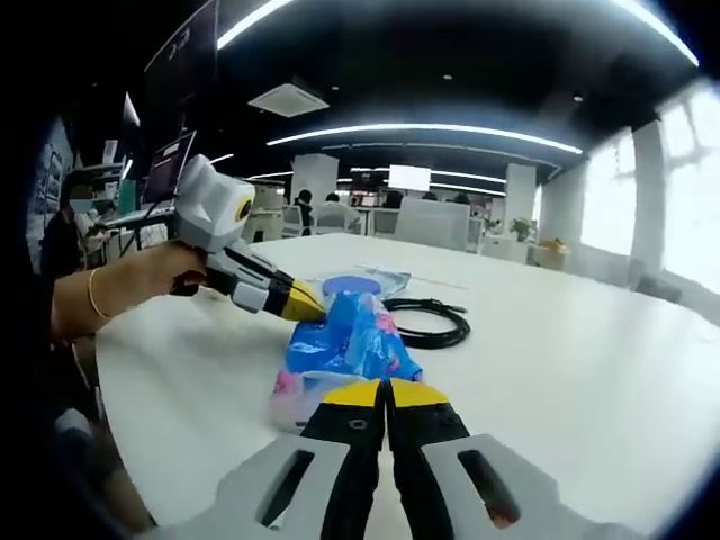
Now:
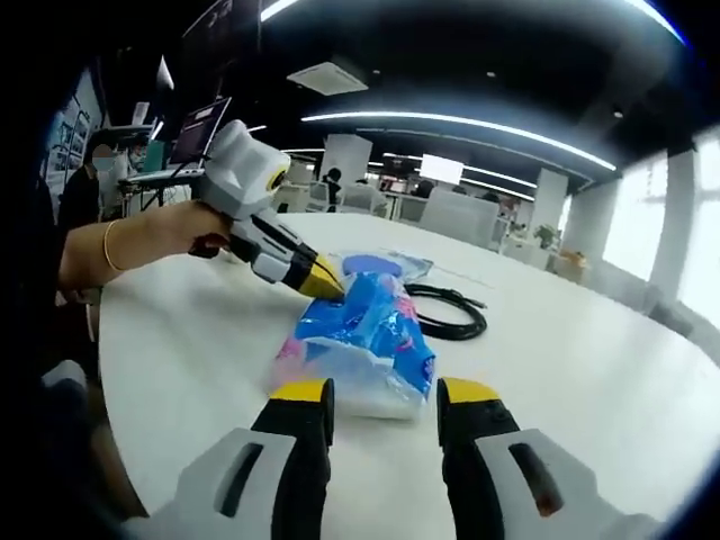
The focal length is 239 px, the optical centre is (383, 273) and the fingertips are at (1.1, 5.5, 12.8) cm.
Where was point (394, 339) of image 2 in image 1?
[382, 362]
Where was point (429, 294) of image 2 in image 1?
[409, 306]
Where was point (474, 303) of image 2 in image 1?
[455, 309]
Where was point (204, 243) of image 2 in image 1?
[183, 281]
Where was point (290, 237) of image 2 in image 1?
[265, 266]
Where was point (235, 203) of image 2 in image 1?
[207, 236]
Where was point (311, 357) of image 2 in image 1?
[308, 388]
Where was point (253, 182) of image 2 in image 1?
[222, 214]
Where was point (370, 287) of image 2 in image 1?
[351, 307]
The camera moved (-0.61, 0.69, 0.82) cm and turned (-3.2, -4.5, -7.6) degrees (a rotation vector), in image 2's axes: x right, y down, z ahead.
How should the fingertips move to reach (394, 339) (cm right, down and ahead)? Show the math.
Match in image 1: (382, 362)
Lens distortion: small
Without the rotation = (382, 362) rotated by (3.2, 4.5, 7.6) degrees = (390, 348)
Parallax in y = 348 - 339 = 9 px, too small to triangulate
Estimated depth ≈ 15.7 cm
Right of the camera = (x - centre x) × depth / focal length = (394 - 383) × 15.7 / 239 = 0.7 cm
Down from the camera = (y - centre y) × depth / focal length = (339 - 273) × 15.7 / 239 = 4.3 cm
From the fingertips = (right, down, depth) - fingertips = (0.7, 4.3, 15.7) - (1.1, 5.5, 12.8) = (-0.4, -1.2, 2.9) cm
Between the fingers? no
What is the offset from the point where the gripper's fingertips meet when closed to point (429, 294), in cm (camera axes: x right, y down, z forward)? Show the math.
Match in image 1: (409, 306)
Lens distortion: small
Without the rotation = (409, 306) rotated by (3.2, 4.5, 7.6) degrees = (424, 297)
Parallax in x = 424 - 429 = -5 px, too small to triangulate
Estimated depth ≈ 34.8 cm
Right of the camera = (x - centre x) × depth / focal length = (429 - 383) × 34.8 / 239 = 6.7 cm
Down from the camera = (y - centre y) × depth / focal length = (294 - 273) × 34.8 / 239 = 3.1 cm
From the fingertips = (right, down, depth) - fingertips = (6.7, 3.1, 34.8) - (1.1, 5.5, 12.8) = (5.6, -2.4, 22.0) cm
Between the fingers? no
